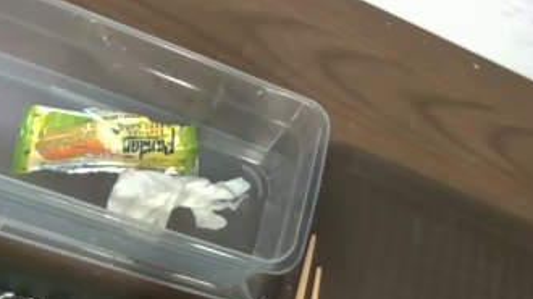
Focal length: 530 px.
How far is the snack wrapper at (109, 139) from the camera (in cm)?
39.4
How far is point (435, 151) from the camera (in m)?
0.530
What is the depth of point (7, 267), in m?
0.370
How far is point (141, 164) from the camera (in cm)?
40.8
